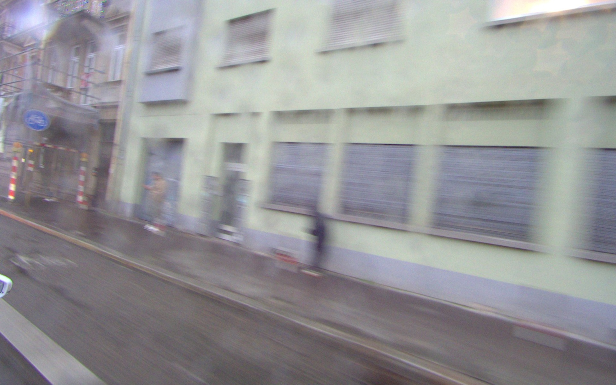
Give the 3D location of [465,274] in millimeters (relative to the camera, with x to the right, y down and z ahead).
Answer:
(2774, 1255, 5637)

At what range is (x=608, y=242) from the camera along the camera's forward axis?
487 cm

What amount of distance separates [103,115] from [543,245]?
14.7 metres

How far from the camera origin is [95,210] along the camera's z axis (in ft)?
41.5

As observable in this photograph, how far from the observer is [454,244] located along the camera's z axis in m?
5.76

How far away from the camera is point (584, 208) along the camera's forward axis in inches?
192

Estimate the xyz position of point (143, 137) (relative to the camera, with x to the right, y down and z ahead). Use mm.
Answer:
(-5817, -2164, 11111)

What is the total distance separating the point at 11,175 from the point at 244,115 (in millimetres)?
8645

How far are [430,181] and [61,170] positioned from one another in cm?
1349

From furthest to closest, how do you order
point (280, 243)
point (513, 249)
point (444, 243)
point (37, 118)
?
1. point (37, 118)
2. point (280, 243)
3. point (444, 243)
4. point (513, 249)

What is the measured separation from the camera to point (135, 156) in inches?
442

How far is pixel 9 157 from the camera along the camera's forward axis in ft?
35.6

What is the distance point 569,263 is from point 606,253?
0.49 meters

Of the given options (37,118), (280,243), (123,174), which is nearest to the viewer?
(280,243)

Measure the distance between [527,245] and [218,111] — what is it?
26.6 ft

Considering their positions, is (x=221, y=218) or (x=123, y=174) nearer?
(x=221, y=218)

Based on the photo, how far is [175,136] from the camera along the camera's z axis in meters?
10.2

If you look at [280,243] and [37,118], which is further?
[37,118]

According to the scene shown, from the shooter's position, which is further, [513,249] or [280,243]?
[280,243]

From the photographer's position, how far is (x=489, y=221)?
224 inches

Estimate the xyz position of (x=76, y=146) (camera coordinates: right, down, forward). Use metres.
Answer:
(-9.21, -2.10, 12.52)

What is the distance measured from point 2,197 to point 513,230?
594 inches

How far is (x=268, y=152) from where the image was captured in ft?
26.8
